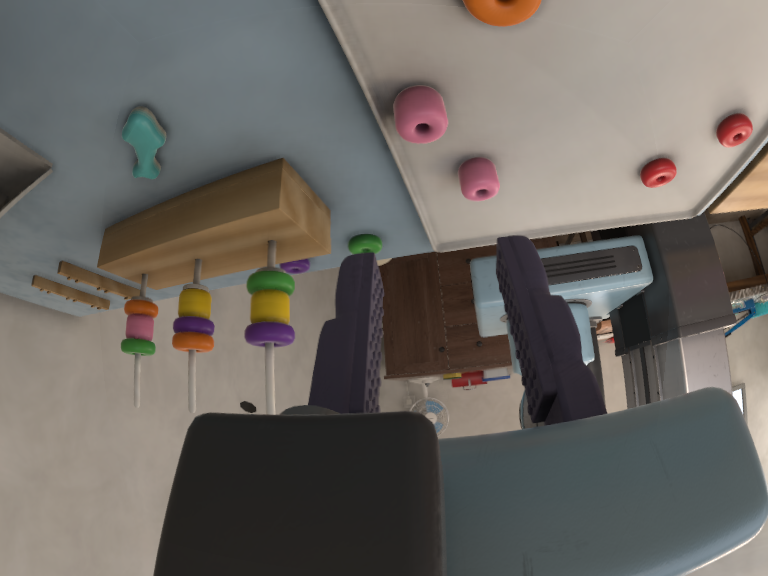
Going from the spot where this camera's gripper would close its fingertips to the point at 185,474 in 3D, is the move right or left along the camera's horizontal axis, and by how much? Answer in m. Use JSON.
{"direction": "left", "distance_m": 0.022}

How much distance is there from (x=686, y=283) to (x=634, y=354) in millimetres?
213

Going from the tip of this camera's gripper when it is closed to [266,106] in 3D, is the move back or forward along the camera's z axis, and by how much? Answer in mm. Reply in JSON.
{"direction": "forward", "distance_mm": 58}

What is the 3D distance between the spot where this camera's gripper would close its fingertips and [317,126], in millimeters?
126

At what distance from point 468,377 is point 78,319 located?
2.01 meters

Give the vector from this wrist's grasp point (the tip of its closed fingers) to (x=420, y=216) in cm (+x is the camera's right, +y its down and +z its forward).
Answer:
(3.1, -5.2, 17.4)

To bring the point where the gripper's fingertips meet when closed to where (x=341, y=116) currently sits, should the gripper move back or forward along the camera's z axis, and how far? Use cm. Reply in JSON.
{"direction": "forward", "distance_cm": 7.3}

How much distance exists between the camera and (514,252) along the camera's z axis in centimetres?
10.1

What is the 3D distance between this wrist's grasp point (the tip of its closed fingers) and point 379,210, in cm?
19.4

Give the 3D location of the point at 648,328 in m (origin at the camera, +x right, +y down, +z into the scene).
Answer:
(0.437, 0.067, 0.487)

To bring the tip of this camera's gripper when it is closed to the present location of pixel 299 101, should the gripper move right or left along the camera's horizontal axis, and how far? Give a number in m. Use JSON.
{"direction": "left", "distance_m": 0.045}

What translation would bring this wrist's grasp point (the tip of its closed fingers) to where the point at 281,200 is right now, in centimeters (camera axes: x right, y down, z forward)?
(-6.3, -4.8, 9.6)

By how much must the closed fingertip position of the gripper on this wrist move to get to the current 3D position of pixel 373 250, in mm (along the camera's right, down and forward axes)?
(-9, -31, 236)

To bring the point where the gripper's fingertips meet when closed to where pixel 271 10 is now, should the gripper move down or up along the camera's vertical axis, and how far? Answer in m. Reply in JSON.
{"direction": "up", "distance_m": 0.113}

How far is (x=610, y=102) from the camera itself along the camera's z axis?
0.556ft

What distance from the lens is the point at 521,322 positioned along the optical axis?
0.284 ft

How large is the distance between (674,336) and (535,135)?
1.331ft

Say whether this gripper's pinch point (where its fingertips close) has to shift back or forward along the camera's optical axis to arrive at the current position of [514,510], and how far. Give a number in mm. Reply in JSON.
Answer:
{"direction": "back", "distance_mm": 76}

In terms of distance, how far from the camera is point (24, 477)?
36.6cm

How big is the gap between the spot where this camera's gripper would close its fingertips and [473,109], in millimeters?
127
